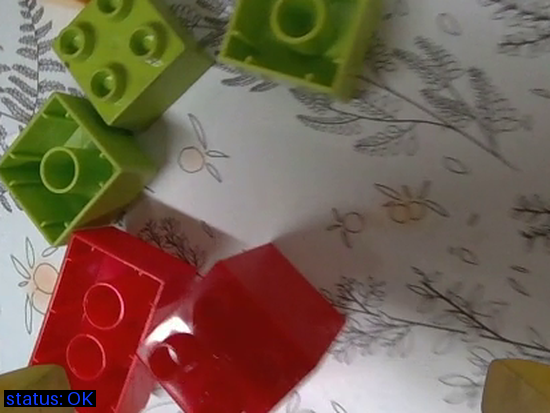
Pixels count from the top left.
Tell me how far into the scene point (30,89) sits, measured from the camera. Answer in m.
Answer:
0.174 metres
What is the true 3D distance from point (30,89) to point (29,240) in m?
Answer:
0.051 metres
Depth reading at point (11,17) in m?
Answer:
0.176 metres
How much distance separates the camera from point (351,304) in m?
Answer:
0.145 metres
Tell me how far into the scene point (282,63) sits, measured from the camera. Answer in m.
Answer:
0.132 metres
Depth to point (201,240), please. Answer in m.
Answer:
0.158 metres
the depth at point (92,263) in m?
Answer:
0.146 metres
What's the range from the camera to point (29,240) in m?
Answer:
0.177 metres
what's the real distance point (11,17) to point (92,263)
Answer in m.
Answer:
0.095 metres
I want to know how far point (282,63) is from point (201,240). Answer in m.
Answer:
0.059 metres
